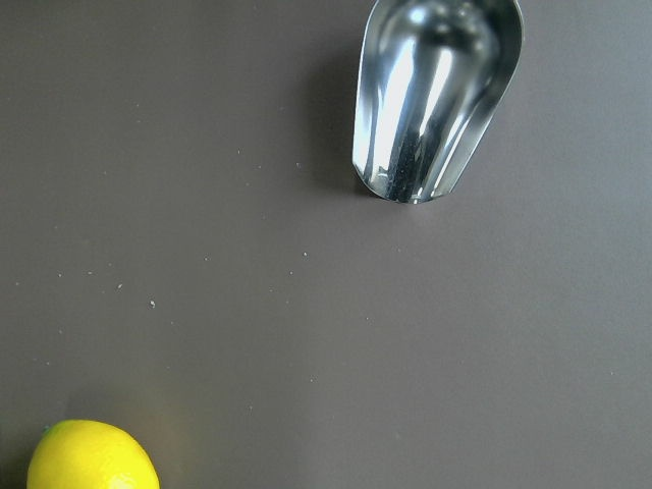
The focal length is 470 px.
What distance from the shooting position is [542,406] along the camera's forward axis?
315 mm

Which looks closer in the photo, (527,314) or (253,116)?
(527,314)

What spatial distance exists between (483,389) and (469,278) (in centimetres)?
7.5

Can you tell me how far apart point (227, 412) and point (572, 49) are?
349 millimetres

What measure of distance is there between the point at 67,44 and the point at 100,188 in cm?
11.5

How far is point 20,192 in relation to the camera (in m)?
0.35

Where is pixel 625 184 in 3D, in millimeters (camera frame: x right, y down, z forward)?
(202, -40, 319)

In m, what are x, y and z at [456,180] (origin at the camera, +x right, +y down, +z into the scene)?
(0.085, -0.041, 0.309)

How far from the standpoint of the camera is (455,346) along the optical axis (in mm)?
322

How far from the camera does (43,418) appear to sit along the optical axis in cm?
34.0

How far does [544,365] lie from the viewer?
1.039ft

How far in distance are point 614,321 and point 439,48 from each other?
21.8cm

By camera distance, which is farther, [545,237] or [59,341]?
[59,341]

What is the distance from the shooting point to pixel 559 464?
31.3 centimetres

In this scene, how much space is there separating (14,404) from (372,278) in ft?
0.91

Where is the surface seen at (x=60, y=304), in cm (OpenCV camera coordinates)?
(-19.5, 4.5, 34.3)

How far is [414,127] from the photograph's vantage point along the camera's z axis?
0.32 meters

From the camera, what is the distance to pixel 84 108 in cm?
35.1

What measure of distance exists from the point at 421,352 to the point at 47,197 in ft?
0.96

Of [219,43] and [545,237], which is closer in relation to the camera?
[545,237]

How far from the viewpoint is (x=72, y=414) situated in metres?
0.34
